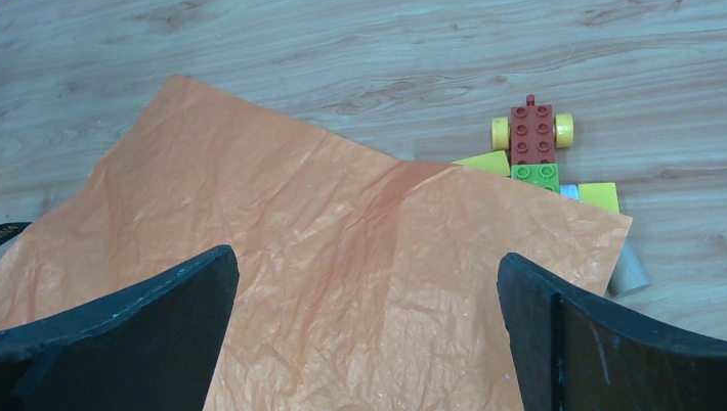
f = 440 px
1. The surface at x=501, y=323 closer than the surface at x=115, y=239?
yep
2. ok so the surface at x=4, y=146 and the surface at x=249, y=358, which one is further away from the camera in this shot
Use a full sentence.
For the surface at x=4, y=146 versus the surface at x=249, y=358, the deeper object is the surface at x=4, y=146.
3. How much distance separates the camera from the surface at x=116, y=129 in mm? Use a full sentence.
The surface at x=116, y=129 sits 540mm from the camera.
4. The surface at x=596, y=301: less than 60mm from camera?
nope
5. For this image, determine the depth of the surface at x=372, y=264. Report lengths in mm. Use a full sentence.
From where the picture was taken, the surface at x=372, y=264 is about 347mm away.
